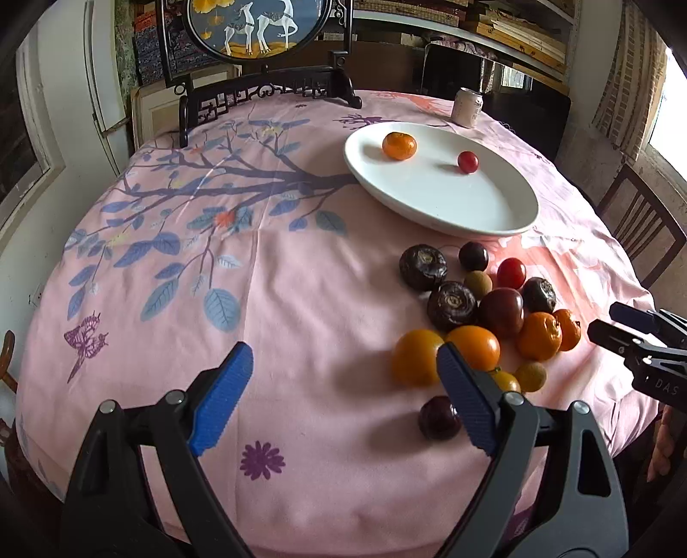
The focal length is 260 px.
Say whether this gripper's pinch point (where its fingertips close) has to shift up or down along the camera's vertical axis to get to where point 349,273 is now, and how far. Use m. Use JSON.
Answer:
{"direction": "up", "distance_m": 0.034}

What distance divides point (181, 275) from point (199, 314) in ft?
0.159

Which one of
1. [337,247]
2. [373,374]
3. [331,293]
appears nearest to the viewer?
[373,374]

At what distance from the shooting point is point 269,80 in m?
0.429

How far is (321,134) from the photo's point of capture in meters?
0.373

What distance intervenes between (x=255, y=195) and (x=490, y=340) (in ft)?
0.866

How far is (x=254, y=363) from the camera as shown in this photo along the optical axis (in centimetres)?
16.1

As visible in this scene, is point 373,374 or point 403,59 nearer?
point 373,374

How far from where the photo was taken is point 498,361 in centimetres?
16.6

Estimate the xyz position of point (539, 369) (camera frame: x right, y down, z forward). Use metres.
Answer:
(0.142, 0.071, 0.143)

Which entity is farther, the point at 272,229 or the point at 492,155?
the point at 492,155

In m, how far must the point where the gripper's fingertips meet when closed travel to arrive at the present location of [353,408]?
0.051

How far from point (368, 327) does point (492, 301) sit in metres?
0.093

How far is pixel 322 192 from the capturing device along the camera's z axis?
0.280m

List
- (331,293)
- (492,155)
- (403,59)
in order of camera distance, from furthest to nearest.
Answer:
(403,59) > (492,155) > (331,293)

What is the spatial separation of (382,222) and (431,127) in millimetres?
235

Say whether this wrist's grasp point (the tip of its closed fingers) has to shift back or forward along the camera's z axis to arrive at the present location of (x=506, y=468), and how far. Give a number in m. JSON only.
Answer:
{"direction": "back", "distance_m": 0.090}

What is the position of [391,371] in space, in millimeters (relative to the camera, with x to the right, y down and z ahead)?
(31, 65, 163)

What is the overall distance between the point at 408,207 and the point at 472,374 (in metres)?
0.165

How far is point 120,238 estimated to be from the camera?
0.228 metres

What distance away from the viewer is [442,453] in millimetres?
125

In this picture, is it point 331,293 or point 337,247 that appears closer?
point 331,293

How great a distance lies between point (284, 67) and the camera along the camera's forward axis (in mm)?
912

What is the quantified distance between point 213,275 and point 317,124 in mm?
332

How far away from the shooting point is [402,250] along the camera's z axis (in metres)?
0.233

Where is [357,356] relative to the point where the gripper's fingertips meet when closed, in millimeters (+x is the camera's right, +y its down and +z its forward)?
(10, 21, 39)

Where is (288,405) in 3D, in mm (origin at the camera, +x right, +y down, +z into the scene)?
(-34, 82, 145)
